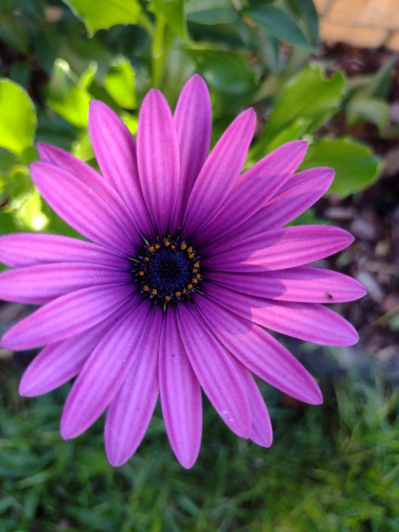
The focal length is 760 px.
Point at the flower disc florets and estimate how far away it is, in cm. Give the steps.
Location: (167, 269)
Opposite edges: (142, 245), (191, 293)
Span in pixels = sqrt((191 - 142)^2 + (293 - 245)^2) = 69 px
Real span ≈ 1.4 cm
Depth = focal length * real span / span in pixels = 760 * 1.4 / 69 = 15.4 cm
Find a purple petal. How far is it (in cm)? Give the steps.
Location: (180, 394)
Opposite edges: (168, 310), (189, 468)
Span in pixels = sqrt((189 - 168)^2 + (468 - 310)^2) = 159 px
Real span ≈ 2.8 cm
Depth = focal length * real span / span in pixels = 760 * 2.8 / 159 = 13.4 cm
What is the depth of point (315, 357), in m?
0.228
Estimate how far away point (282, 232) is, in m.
0.133
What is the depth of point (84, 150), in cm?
15.6
